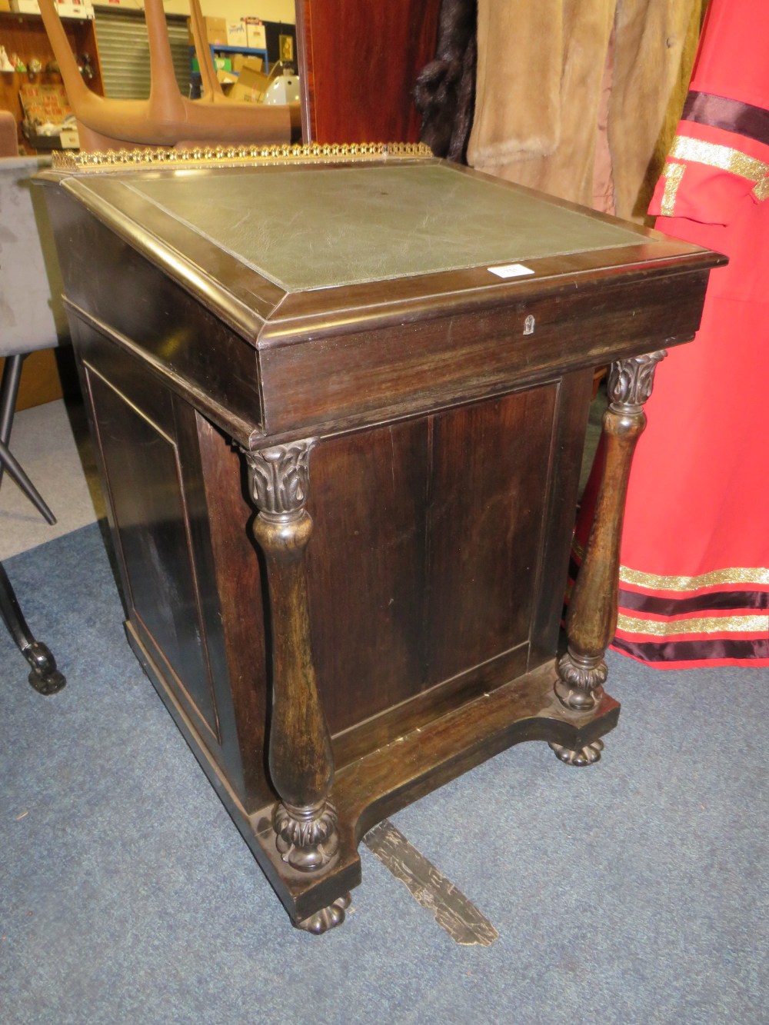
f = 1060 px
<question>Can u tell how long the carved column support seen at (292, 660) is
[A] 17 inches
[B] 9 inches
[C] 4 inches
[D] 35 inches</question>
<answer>A</answer>
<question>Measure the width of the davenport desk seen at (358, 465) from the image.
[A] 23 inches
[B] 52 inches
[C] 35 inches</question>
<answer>A</answer>
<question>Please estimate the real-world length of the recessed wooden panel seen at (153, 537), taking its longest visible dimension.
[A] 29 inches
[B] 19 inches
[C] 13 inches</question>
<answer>B</answer>
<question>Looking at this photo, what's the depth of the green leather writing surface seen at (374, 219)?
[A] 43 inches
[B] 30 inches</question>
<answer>A</answer>
